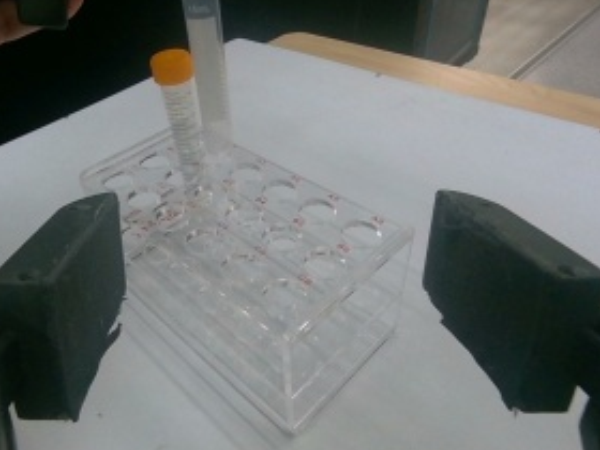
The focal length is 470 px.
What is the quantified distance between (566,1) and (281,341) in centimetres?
331.7

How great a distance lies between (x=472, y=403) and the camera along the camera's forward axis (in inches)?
8.74

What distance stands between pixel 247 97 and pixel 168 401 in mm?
321

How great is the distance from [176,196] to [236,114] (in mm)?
223

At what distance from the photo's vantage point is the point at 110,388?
0.222 m

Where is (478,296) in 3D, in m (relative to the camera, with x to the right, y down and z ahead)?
(0.033, 0.014, 0.092)

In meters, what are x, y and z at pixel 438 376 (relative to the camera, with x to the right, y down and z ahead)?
(0.065, 0.073, 0.233)

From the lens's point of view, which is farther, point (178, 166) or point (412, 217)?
point (412, 217)

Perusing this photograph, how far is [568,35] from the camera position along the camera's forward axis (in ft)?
7.984

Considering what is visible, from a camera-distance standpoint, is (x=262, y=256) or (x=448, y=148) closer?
(x=262, y=256)

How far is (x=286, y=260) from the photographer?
7.63 inches

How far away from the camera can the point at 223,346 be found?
0.781 feet

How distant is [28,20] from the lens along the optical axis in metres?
0.170

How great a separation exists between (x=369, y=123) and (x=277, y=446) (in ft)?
0.951

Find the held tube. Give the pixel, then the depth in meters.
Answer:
(202, 61), 0.217 meters

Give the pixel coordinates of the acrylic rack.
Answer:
(260, 281)

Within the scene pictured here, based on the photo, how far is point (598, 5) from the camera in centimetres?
274.1

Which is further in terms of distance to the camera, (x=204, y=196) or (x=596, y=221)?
(x=596, y=221)

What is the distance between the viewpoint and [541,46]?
2336 mm
